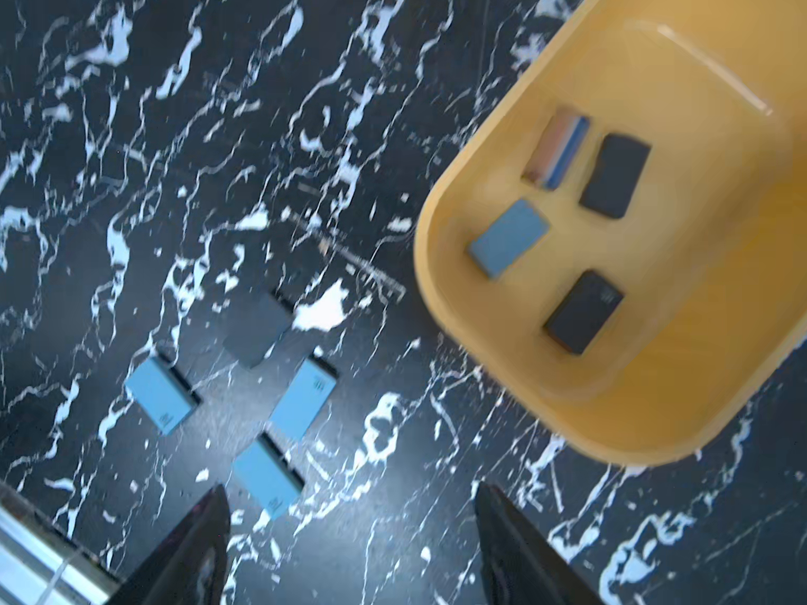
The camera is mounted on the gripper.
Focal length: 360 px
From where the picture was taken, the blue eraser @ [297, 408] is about 22.7 cm away.
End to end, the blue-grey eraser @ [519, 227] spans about 4.7 cm.
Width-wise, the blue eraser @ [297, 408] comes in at 2.4 cm.
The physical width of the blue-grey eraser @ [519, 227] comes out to 2.5 cm.
